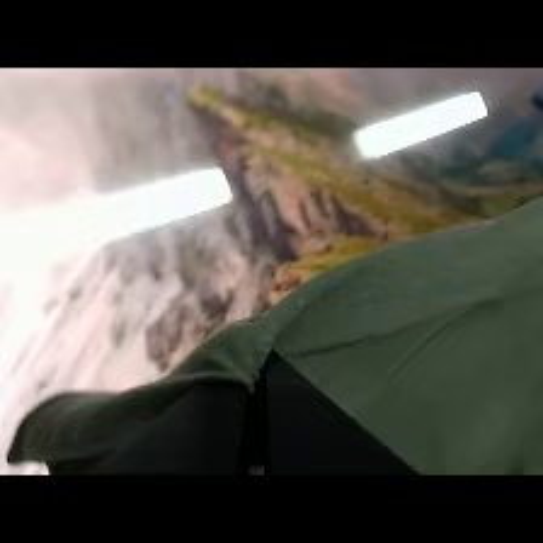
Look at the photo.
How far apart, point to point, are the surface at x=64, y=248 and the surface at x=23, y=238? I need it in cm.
I'd say 3.1 centimetres.
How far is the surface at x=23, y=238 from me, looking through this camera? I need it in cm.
That's 44.3 centimetres.
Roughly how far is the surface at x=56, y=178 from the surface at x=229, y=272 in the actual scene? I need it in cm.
About 16.4 centimetres, straight-line.
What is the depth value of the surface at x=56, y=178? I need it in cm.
I'd say 46.5 centimetres.
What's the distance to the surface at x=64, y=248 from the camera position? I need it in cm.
That's 45.7 centimetres.
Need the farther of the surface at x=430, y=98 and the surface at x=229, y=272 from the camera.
The surface at x=430, y=98 is the more distant one.
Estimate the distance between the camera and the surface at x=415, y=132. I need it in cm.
Estimated at 67.5 centimetres.
